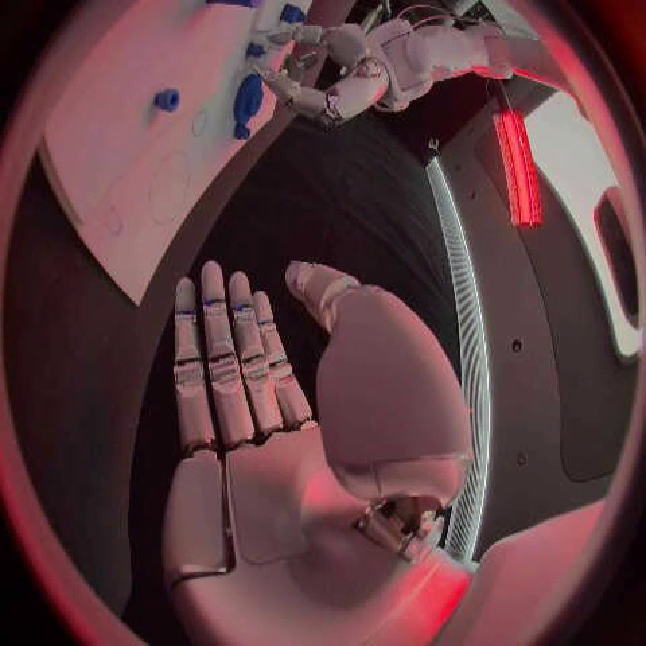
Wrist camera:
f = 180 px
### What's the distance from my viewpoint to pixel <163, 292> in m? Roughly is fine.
0.21 meters

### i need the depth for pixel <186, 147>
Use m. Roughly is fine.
0.12 meters

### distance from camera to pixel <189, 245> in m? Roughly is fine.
0.24 meters

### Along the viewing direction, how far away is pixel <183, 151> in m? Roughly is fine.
0.12 meters

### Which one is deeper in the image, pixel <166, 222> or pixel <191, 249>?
pixel <191, 249>

